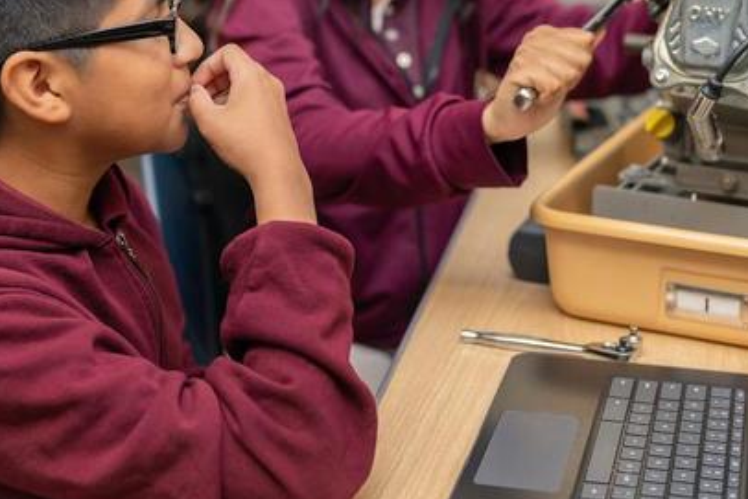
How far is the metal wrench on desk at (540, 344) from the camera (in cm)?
131.4
